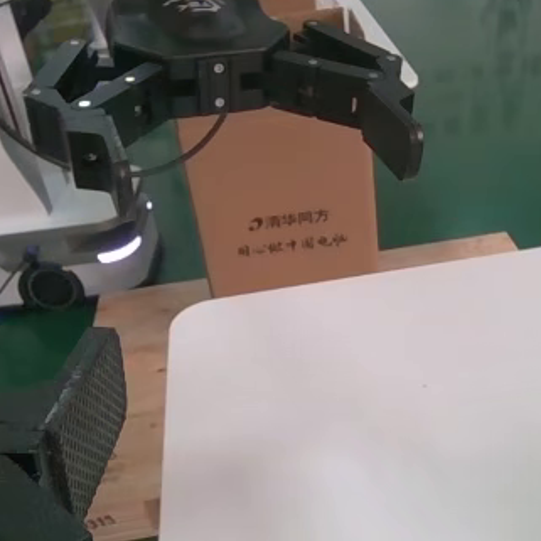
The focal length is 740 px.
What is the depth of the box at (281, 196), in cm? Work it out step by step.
Real size: about 35.2 cm
Edge pixels: (194, 210), (372, 183)
Apparent size = sqrt((372 - 194)^2 + (210 - 183)^2) = 180 px
Distance = focal length * real size / apparent size = 740 * 35.2 / 180 = 144.7 cm
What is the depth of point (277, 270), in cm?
153.9
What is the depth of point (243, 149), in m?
1.368
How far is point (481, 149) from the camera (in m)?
2.352
